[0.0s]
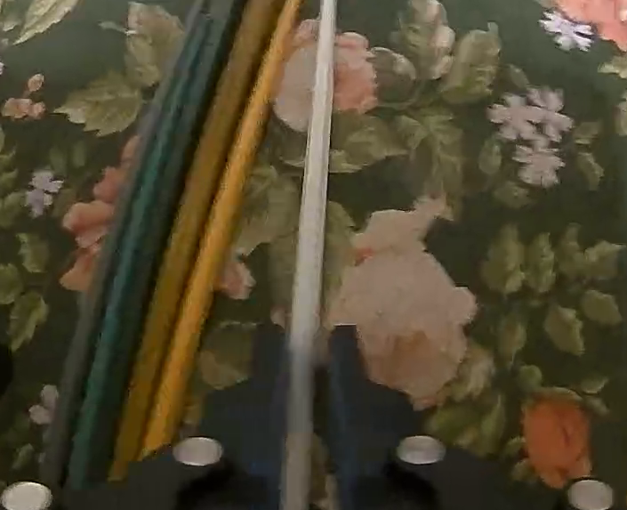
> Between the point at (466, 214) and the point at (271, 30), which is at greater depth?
the point at (271, 30)
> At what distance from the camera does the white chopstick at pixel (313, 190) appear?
13.0 cm
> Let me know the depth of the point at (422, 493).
7.4 cm
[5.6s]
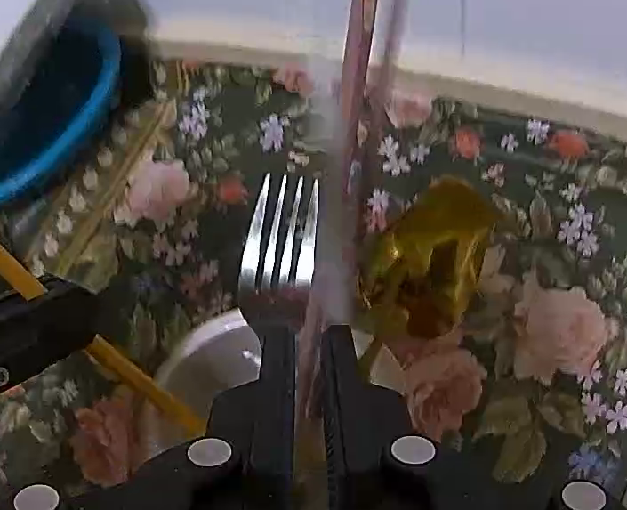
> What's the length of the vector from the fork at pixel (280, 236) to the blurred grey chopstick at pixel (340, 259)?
2.8 cm
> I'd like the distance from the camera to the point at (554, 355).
25.6 cm
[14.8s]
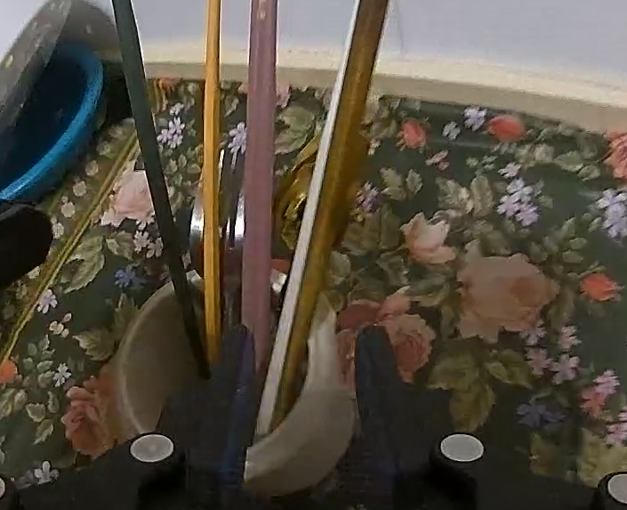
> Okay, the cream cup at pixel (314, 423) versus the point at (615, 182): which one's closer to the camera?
the cream cup at pixel (314, 423)
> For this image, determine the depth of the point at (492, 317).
28.6 cm
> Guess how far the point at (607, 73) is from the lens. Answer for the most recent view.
28.8 cm
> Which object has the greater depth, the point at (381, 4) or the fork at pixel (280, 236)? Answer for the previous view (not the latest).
the point at (381, 4)
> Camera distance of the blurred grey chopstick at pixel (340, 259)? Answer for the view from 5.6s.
16.5 cm
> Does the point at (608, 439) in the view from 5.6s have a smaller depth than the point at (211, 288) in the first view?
no
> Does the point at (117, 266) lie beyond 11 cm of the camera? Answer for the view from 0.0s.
yes
